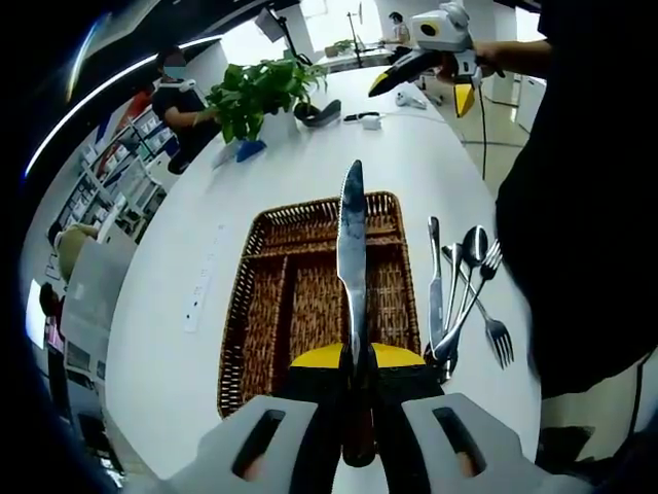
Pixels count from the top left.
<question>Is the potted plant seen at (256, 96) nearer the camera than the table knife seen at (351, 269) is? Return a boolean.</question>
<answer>False</answer>
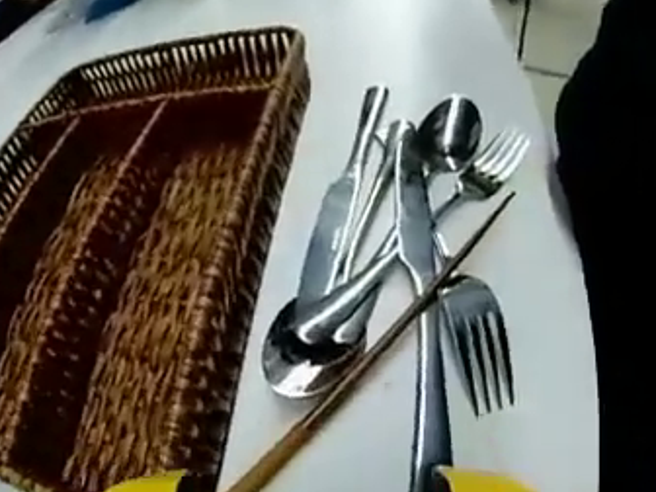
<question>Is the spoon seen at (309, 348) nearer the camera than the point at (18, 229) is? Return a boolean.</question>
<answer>True</answer>
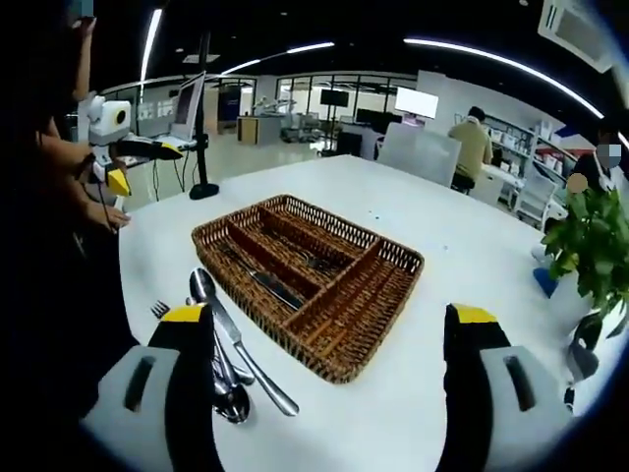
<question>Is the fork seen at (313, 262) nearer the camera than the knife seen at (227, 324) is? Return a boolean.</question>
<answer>False</answer>
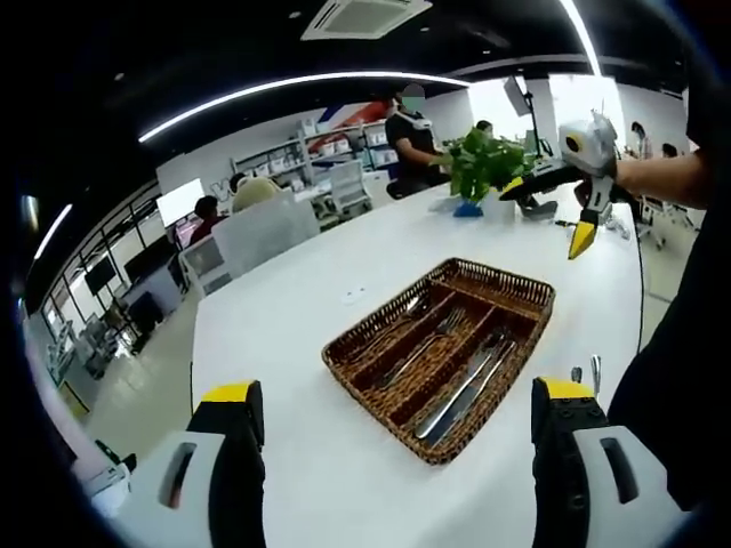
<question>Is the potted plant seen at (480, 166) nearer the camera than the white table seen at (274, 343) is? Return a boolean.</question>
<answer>False</answer>
